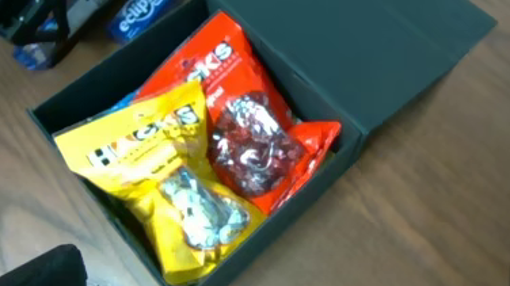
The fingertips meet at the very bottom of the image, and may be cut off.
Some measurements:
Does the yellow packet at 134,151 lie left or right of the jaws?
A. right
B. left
B. left
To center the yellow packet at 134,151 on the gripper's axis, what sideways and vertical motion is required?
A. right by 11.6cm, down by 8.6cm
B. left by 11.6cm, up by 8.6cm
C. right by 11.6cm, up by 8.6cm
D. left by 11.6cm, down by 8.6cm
D. left by 11.6cm, down by 8.6cm
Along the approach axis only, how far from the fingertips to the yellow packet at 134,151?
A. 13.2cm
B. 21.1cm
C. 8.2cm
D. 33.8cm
B. 21.1cm
